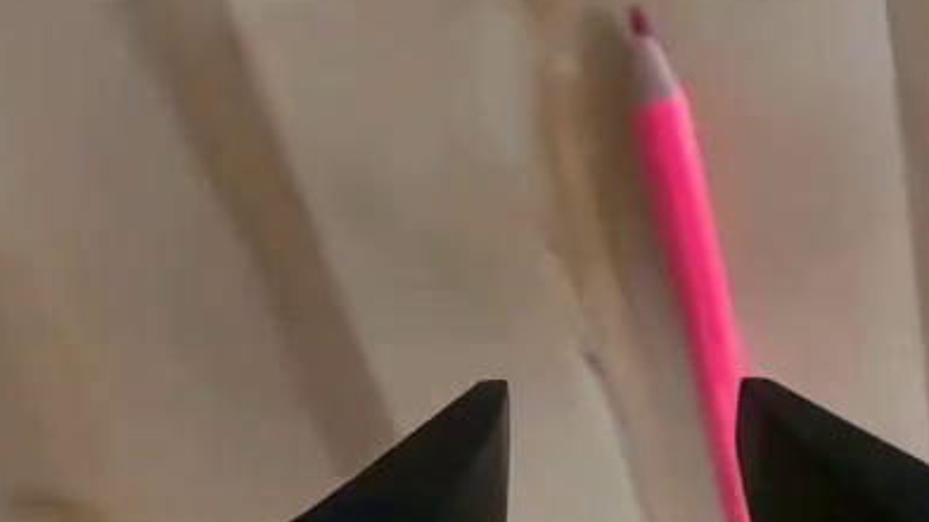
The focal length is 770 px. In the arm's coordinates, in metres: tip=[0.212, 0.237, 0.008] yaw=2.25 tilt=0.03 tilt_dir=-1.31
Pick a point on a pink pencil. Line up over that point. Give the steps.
Pink pencil: at (664, 119)
Going straight down, the gripper lands at: (625, 352)
Gap right in the image ≈ 0.004 m
Gap up in the image ≈ 0.039 m
Image right, in the arm's axes = (cos(yaw), sin(yaw)) = (cos(2.25), sin(2.25)) = (-0.628, 0.778)
Image up, in the arm's axes = (-sin(yaw), cos(yaw)) = (-0.778, -0.628)
Move = gap right · image right + gap up · image up = 0.004 · (-0.628, 0.778) + 0.039 · (-0.778, -0.628) = (-0.033, -0.021) m
Target = tip + move = (0.212, 0.237) + (-0.033, -0.021) = (0.179, 0.216) m
Length of the move = √((-0.033)² + (-0.021)²) = 0.039 m
Lined up before moving (within 0.02 m)? 0.039 ≥ 0.02, so no
